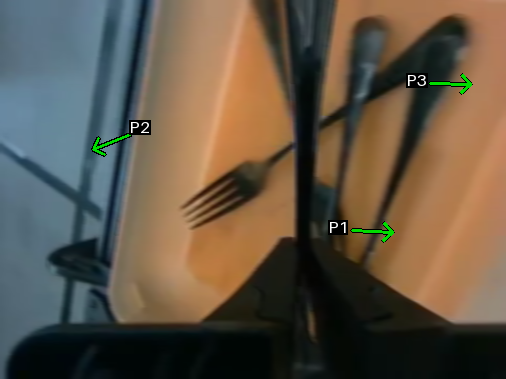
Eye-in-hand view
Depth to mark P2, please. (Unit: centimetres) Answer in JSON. {"result_cm": 167.2}
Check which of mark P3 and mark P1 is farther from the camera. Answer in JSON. {"result": "mark P1"}
